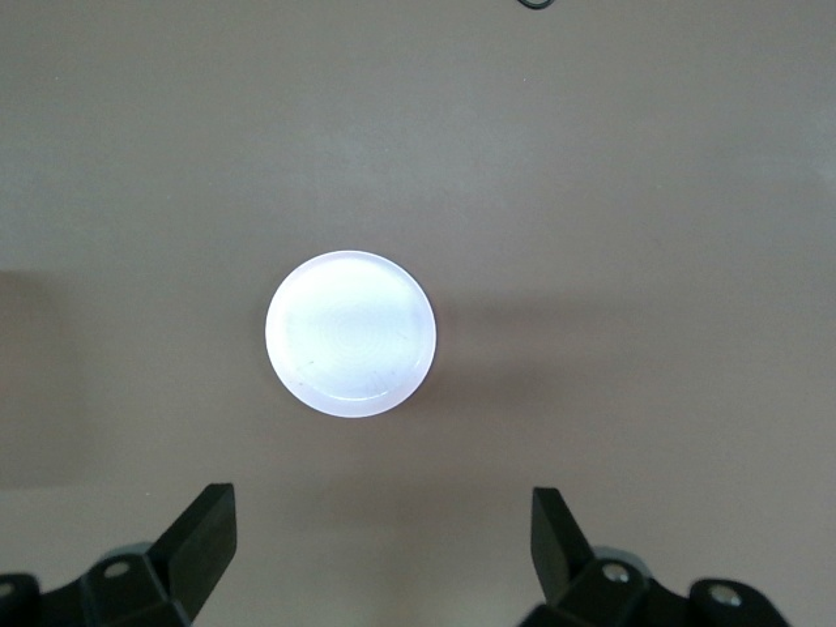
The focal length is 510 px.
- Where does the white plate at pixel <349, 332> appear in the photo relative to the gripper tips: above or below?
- In the photo, the white plate at pixel <349, 332> is above the gripper tips.
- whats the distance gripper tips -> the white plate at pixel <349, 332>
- Straight-line range from the fingertips to the white plate at pixel <349, 332>: 401 mm.
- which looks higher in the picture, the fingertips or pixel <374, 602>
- In the picture, the fingertips appear higher than pixel <374, 602>.
